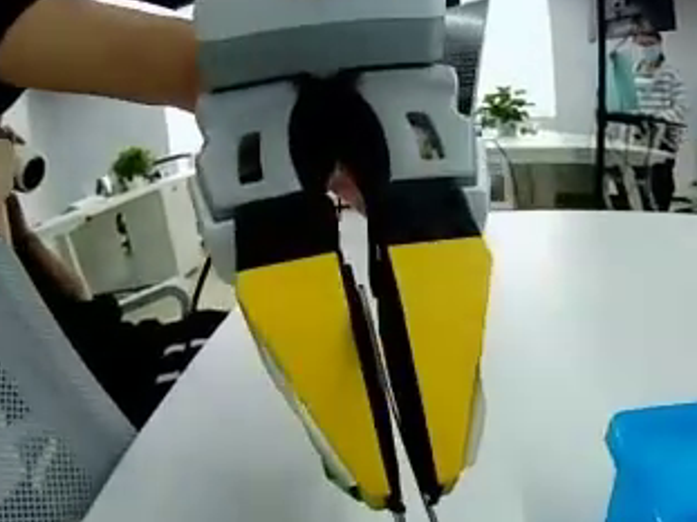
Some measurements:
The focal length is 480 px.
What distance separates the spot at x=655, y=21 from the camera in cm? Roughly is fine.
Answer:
about 134cm
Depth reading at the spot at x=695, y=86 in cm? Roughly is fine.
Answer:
about 342cm
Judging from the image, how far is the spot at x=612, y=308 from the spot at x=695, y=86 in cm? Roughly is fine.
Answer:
about 467cm
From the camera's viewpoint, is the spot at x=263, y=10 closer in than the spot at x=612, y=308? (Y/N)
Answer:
Y
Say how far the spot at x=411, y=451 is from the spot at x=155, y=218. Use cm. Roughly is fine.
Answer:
about 340cm
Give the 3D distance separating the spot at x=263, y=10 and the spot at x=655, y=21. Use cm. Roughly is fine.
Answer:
about 186cm
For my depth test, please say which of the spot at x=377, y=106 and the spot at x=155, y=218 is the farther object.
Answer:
the spot at x=155, y=218
